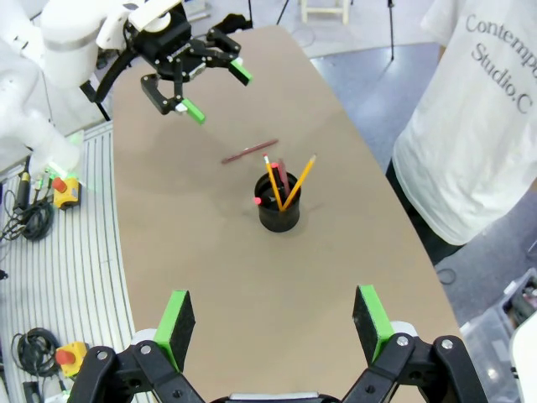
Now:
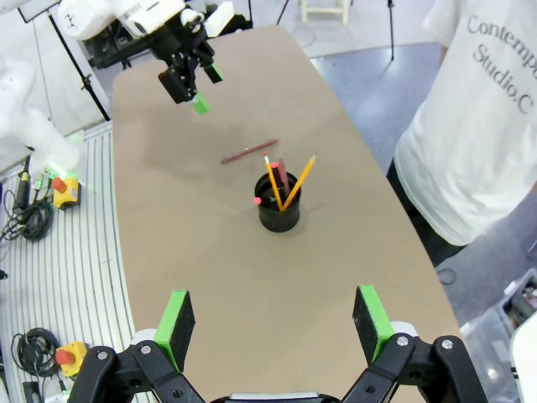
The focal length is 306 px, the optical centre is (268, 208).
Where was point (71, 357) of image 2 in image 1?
[71, 357]
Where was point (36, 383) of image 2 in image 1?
[36, 383]
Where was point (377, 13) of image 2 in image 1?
[377, 12]
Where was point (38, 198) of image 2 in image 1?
[38, 198]
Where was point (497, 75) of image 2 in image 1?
[495, 74]
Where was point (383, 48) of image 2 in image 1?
[382, 48]
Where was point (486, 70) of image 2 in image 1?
[484, 69]
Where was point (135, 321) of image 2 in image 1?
[135, 321]
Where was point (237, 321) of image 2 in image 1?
[237, 321]
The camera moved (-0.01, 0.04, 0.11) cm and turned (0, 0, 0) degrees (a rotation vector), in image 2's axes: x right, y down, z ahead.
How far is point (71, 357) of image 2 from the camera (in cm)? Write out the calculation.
Match in image 1: (71, 357)
Lens distortion: too large to triangulate
Depth by eye ≈ 56.1 cm
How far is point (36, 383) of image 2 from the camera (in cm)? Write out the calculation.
Match in image 1: (36, 383)
Lens distortion: too large to triangulate
Depth by eye ≈ 56.9 cm
